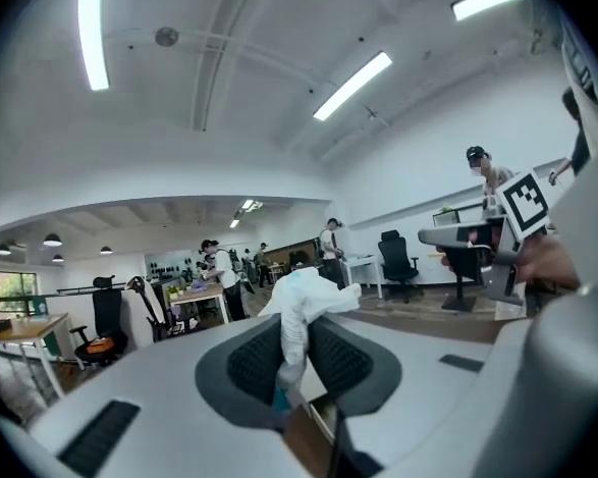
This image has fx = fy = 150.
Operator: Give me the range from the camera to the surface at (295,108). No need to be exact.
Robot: Roughly 215cm.
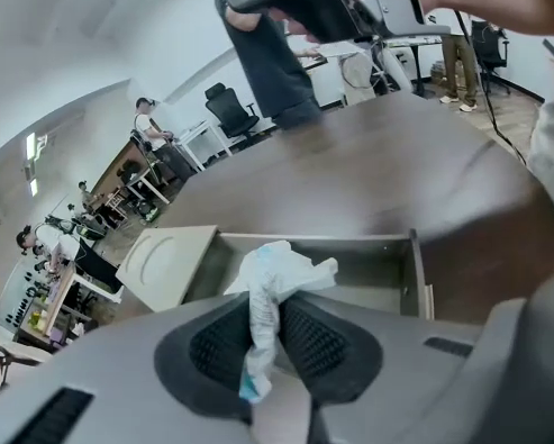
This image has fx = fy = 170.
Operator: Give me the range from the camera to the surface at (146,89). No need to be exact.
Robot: Roughly 187cm.
